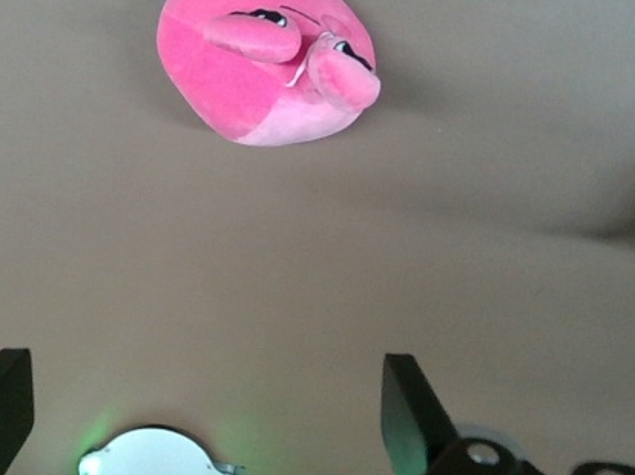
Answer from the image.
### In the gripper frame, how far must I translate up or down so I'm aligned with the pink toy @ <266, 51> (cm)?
up 11.6 cm

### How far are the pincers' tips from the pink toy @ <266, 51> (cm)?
roughly 25.3 cm

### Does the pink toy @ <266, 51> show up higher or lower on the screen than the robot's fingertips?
higher

